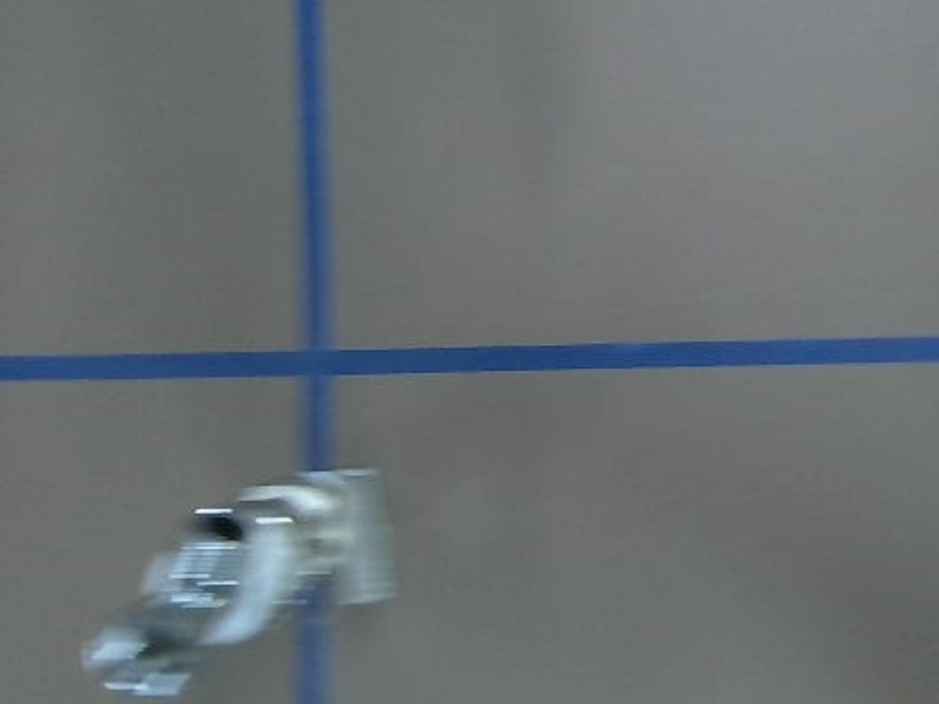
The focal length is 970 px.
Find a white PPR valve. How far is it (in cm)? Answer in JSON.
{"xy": [311, 529], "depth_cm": 34.8}
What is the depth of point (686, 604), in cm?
38.7
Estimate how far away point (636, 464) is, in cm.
38.5
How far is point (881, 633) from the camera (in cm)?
38.4
